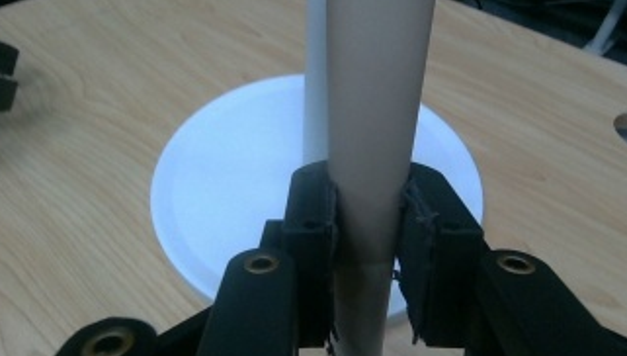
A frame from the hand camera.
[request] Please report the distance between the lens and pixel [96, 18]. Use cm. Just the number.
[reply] 42.7
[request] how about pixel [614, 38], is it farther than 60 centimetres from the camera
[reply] Yep
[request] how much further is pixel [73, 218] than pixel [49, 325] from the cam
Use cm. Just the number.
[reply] 4.5
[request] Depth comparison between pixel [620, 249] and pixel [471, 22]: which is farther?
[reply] pixel [471, 22]
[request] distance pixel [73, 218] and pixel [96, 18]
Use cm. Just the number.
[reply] 25.6
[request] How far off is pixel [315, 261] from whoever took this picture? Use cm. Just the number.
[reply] 7.6
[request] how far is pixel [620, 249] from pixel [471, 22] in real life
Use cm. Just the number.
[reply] 26.9
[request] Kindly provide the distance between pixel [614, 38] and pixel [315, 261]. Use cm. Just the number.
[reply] 184.9
